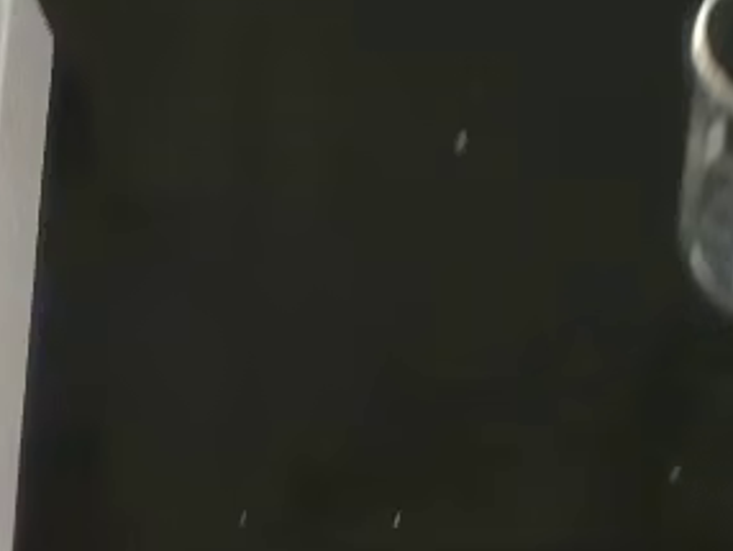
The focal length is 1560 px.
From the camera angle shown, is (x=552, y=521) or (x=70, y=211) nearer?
(x=552, y=521)

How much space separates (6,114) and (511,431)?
0.186m

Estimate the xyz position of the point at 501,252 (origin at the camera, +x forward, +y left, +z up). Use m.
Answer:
(0.499, -0.043, 0.007)

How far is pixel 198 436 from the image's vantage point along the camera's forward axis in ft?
1.547

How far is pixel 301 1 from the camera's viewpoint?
0.571 meters

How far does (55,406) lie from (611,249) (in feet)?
0.591

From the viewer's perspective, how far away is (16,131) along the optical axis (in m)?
0.504

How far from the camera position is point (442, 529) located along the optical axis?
447 millimetres

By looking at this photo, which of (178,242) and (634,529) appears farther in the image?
(178,242)

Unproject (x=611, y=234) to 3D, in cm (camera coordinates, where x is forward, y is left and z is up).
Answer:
(49.8, -7.8, 1.3)

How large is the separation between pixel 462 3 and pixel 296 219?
11.0 centimetres

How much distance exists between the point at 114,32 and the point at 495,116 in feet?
0.481

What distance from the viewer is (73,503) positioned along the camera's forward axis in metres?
0.463

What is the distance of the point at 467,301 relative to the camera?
0.490 m

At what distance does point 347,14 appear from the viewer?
565 mm

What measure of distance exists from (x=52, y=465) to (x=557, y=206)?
7.03 inches

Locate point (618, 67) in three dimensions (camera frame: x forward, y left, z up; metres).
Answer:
(0.539, -0.087, 0.072)

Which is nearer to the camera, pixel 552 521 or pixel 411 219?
pixel 552 521

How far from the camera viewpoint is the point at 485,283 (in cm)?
49.3

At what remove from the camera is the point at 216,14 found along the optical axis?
0.571 meters

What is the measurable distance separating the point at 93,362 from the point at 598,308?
0.158 meters
